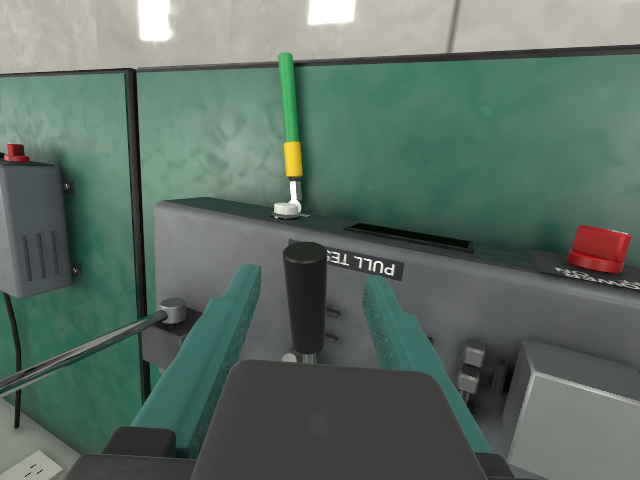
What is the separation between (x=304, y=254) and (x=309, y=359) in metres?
0.080

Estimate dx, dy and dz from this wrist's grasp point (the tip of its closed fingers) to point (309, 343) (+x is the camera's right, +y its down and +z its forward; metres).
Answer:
(-0.003, 0.041, 0.035)

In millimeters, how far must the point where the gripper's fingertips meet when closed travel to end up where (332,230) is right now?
99

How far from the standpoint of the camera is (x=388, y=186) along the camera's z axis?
0.301 m

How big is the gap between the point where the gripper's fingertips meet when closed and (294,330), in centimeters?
4.9

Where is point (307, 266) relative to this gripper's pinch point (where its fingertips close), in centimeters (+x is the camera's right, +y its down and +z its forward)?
(-0.3, -0.9, 0.9)

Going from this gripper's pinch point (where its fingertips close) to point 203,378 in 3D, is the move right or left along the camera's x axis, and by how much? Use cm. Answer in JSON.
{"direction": "left", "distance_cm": 2.7}

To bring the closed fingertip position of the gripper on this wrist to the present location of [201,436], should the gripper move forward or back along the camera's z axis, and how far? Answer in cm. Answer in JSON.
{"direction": "back", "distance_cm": 9.2}

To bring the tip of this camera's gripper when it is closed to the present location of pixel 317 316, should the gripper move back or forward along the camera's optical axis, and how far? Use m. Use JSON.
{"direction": "forward", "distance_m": 0.027}

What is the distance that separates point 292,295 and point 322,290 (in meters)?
0.018

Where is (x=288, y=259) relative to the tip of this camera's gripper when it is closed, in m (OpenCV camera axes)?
(-0.014, -0.012, 0.011)

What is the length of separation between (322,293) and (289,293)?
0.019 m

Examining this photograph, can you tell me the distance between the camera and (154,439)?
0.214ft

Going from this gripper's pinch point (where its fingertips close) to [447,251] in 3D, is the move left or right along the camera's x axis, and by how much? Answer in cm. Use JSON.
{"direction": "right", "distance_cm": 9.3}

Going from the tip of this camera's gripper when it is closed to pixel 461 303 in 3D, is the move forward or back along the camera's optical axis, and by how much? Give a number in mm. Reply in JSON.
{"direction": "forward", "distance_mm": 48}

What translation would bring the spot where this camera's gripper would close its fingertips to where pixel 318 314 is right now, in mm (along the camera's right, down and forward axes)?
(3, 22, 27)

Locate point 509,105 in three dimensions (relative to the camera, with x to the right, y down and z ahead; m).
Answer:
(0.146, -0.104, 0.250)

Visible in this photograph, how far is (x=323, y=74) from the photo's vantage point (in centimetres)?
30.7

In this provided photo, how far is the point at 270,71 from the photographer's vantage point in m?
0.330

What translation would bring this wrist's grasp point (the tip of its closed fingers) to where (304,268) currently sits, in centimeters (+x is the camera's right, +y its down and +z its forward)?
(-0.5, -0.8, 0.9)
